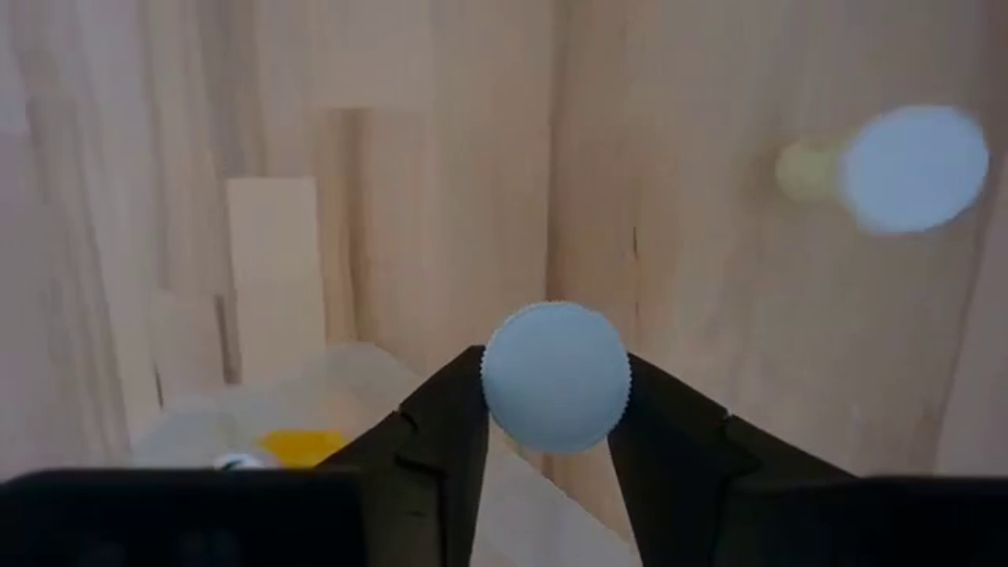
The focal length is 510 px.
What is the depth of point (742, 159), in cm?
16.7
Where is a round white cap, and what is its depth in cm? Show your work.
Pixel: (915, 158)
Opposite edges: (913, 106), (913, 230)
Span in the image = 230 − 106 = 124 px
Physical span ≈ 2.6 cm
Distance = focal length × physical span / span in the image = 510 × 2.6 / 124 = 10.7 cm
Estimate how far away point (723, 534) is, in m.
0.060
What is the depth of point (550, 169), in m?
0.179
